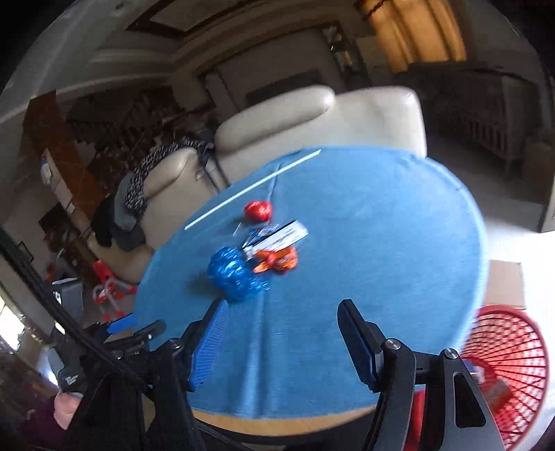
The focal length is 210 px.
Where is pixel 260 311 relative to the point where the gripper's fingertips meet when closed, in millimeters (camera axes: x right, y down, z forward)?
(-32, 63, 177)

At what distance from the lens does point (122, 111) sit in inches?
91.15

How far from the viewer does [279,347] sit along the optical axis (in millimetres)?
250

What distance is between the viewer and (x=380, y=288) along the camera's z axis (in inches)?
9.95

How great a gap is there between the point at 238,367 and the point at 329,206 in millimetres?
349

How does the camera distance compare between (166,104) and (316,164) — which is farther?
(166,104)

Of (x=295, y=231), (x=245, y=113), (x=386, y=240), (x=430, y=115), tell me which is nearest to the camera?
(x=386, y=240)

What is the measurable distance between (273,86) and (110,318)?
486.6 centimetres

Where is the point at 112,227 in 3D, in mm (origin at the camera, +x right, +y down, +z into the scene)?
(-1059, -106, 1035)

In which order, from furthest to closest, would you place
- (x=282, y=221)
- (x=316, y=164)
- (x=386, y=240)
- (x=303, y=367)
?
(x=316, y=164)
(x=282, y=221)
(x=386, y=240)
(x=303, y=367)

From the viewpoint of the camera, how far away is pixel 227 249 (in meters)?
0.352

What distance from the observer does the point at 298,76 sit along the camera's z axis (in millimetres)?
3442

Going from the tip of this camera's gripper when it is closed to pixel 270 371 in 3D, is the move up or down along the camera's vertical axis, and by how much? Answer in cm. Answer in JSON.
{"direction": "down", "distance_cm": 11.7}

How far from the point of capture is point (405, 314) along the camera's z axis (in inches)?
8.28

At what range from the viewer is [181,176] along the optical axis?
928 millimetres

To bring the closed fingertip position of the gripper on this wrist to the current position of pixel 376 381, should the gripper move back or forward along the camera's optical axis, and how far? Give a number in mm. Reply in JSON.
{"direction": "back", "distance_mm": 69}

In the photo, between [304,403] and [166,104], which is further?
[166,104]

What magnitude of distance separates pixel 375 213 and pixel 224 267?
281mm

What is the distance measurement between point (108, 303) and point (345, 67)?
223.15 inches

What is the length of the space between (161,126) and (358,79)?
13.374 feet

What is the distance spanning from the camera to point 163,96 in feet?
10.940

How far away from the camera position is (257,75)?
3.480m

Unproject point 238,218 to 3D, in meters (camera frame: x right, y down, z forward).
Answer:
(-0.115, -0.069, 0.570)

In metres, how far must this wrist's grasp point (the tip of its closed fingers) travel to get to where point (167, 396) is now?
0.091

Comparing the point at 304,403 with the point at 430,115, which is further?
the point at 430,115

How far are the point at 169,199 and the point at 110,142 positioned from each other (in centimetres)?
254.1

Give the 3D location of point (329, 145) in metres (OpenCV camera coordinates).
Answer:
(0.190, -0.390, 0.770)
